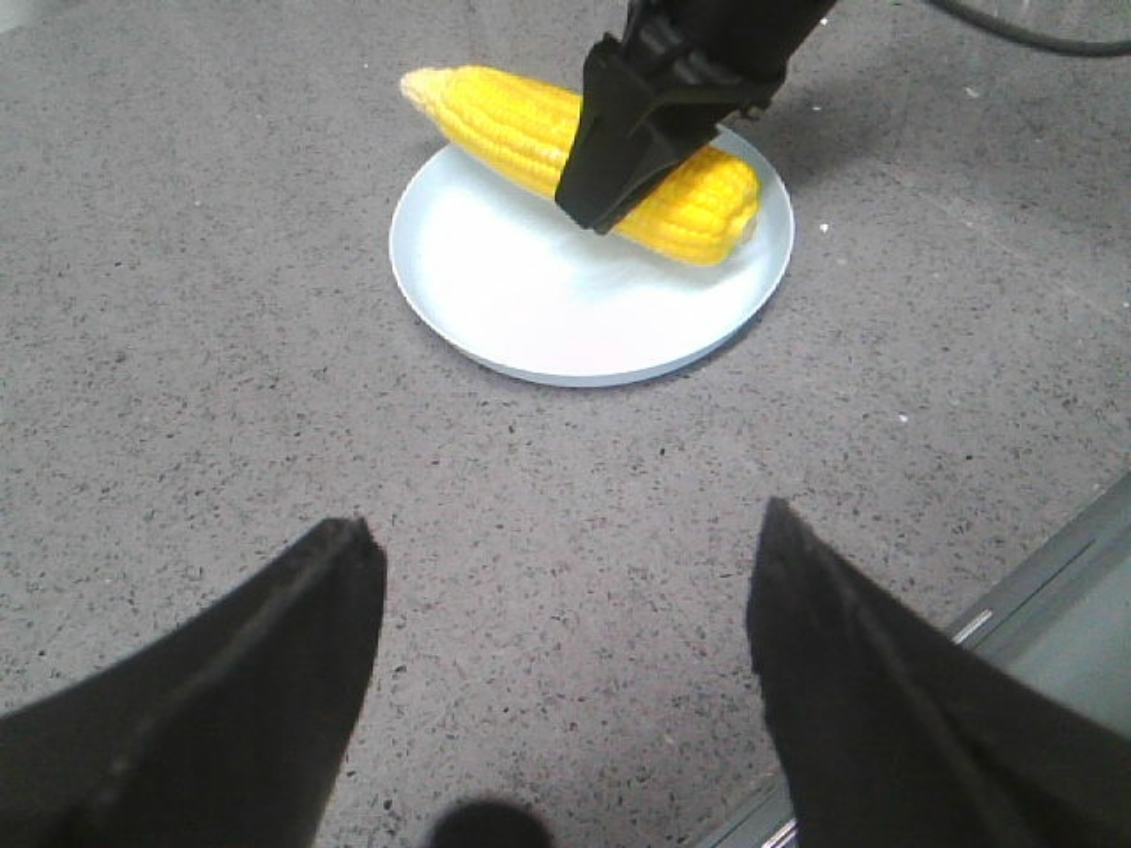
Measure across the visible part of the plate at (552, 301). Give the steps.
Physical size: about 17.5 cm
Edge pixels: (394, 272), (791, 252)
Size in pixels = sqrt((791 - 394)^2 + (272 - 252)^2) = 398 px
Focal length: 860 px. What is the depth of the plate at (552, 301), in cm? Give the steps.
Depth = focal length * physical size / size in pixels = 860 * 17.5 / 398 = 37.8 cm
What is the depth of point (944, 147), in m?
0.443
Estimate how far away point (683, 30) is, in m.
0.303
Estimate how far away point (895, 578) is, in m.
0.304
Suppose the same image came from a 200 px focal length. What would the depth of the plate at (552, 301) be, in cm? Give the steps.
Depth = focal length * physical size / size in pixels = 200 * 17.5 / 398 = 8.8 cm
